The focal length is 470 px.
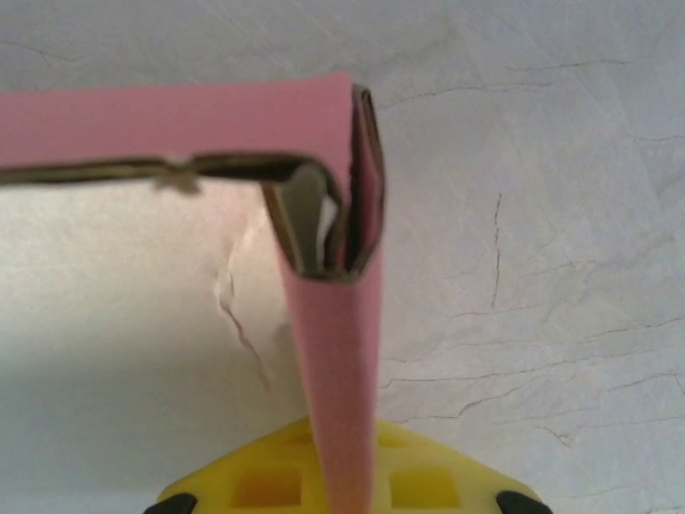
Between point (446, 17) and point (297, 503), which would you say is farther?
point (446, 17)

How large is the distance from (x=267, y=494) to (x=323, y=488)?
0.043ft

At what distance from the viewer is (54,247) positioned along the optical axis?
0.498ft

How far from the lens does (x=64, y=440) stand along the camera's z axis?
6.11 inches

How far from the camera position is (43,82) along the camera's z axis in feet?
0.489

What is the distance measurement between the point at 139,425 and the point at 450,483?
0.427 ft

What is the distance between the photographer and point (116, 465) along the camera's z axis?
16.0cm

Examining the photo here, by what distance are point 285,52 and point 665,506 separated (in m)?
0.268

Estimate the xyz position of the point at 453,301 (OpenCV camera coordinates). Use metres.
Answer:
(0.045, 0.018, 0.191)

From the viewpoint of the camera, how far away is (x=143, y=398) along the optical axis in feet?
0.529

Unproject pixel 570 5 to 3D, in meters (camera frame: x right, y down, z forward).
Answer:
(0.095, -0.105, 0.198)

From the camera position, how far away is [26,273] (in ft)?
0.493

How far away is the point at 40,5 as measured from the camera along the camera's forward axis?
0.148 metres

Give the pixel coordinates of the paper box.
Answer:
(140, 120)

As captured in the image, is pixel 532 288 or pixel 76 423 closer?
pixel 76 423

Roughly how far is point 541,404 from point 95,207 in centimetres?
19.3

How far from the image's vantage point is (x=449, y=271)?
189 millimetres

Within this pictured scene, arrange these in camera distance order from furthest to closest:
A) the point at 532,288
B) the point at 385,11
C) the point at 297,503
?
the point at 532,288 > the point at 385,11 > the point at 297,503
